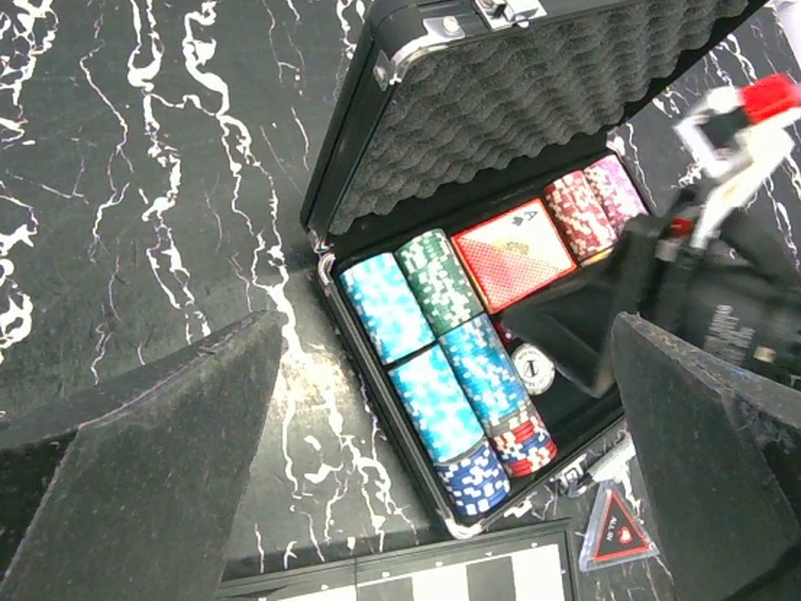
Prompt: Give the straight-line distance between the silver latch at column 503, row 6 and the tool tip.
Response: 5.1 in away.

